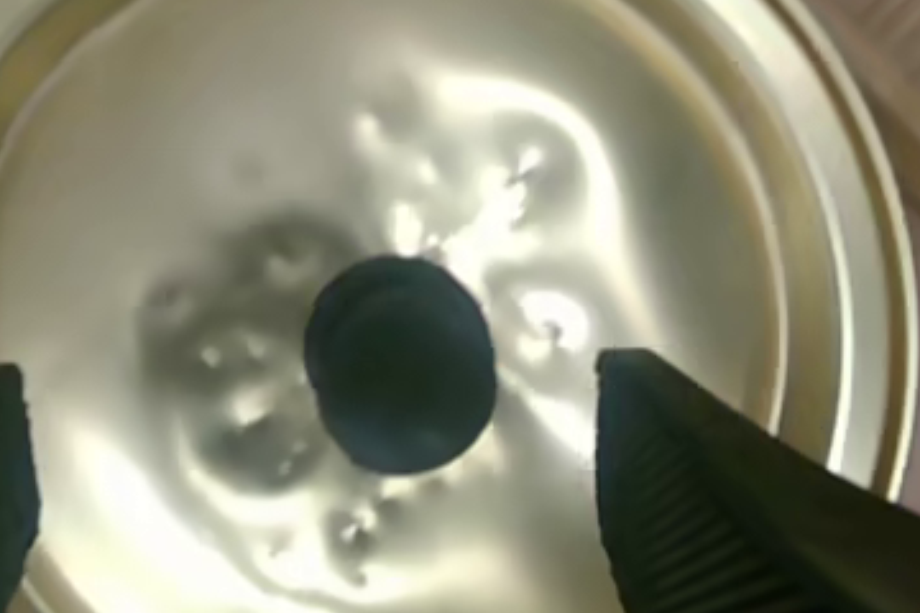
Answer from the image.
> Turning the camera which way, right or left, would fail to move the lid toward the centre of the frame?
Right
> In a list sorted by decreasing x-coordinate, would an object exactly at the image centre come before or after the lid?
Before
